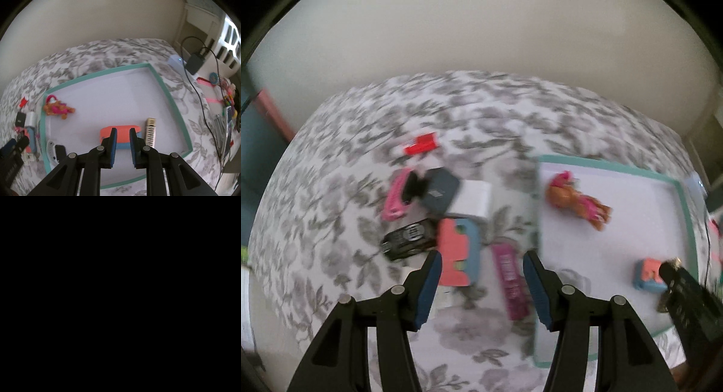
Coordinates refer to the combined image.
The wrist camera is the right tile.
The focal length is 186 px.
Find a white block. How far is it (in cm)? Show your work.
Position in the image: (474, 199)
Edge pixels: (456, 196), (491, 202)
Size in pixels = sqrt((491 - 456)^2 + (202 - 196)^2) = 36 px
Actual size ≈ 3.8 cm
Depth = focal length * actual size / size in pixels = 186 * 3.8 / 36 = 19.6 cm
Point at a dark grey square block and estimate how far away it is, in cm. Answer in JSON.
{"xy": [441, 191], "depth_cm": 18.0}
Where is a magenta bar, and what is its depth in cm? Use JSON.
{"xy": [511, 284], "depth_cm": 16.9}
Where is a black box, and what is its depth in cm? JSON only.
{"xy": [410, 239], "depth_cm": 17.6}
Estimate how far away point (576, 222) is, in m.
0.196
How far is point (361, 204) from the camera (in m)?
0.227
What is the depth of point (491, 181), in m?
0.228
